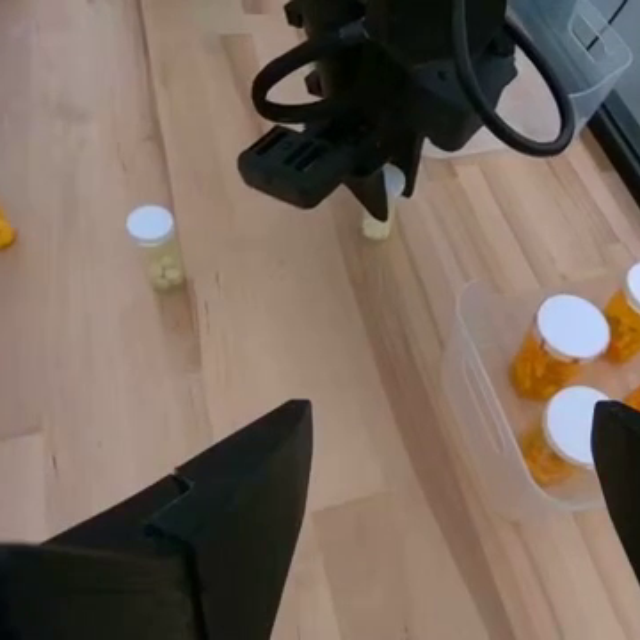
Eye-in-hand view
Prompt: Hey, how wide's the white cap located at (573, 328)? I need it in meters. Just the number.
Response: 0.045

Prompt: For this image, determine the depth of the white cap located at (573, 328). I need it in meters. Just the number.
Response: 0.344

